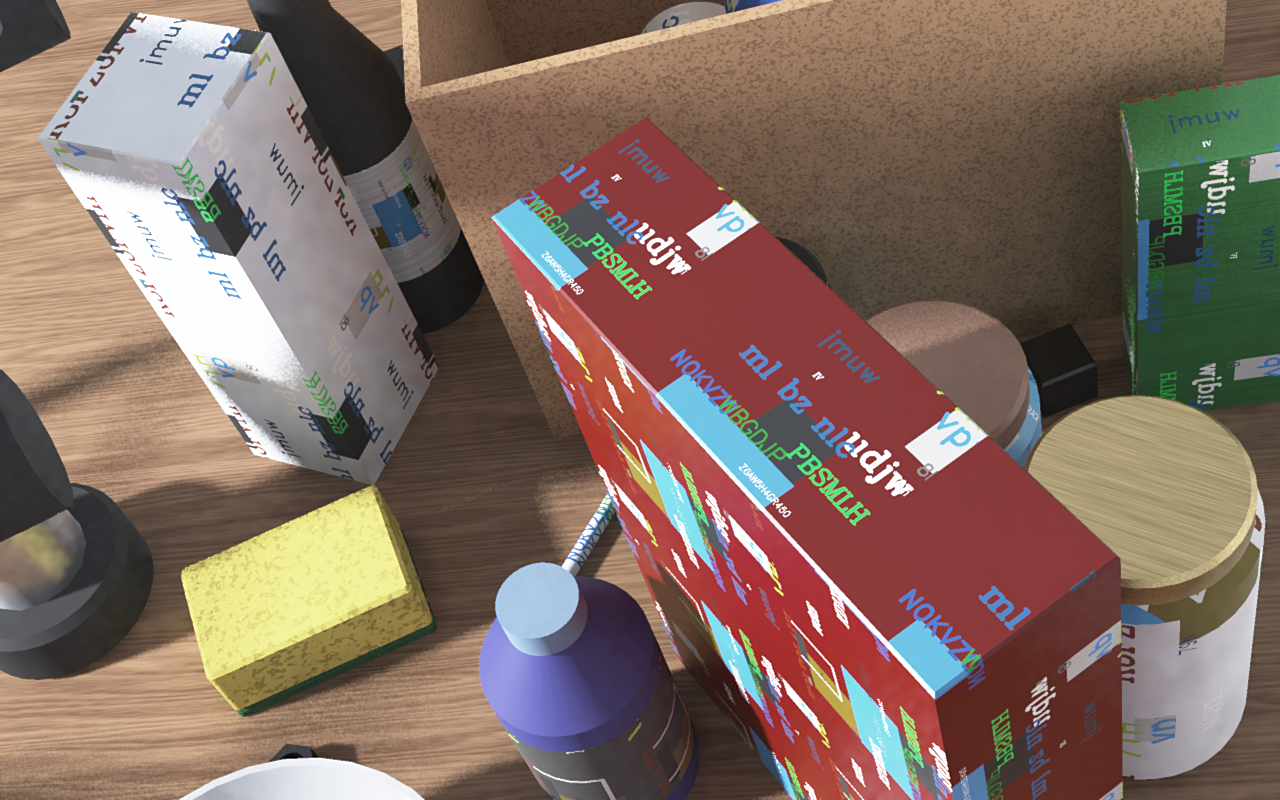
Prompt: Work out how far the box seen at 245,240 is from the camera's viewpoint. No need to be exact. Don't use digits.
Response: seven hundred twenty-two millimetres

Prompt: Check whether the distance from the camera to the sponge seen at 306,602 is below 400 millimetres.
Response: no

Prompt: Out of the cube seen at 1061,369 and the surface at 1223,625, which is closer in?
Response: the surface at 1223,625

Prompt: Straight-line distance, the sponge seen at 306,602 to the box seen at 245,240? No need to be exact. Don't use digits.
Response: one hundred fifty-seven millimetres

Prompt: Tell me how far into the scene the jar seen at 1172,564 sits, measured from the camera. No need to be exact. Don't use digits.
Response: five hundred seventy-eight millimetres

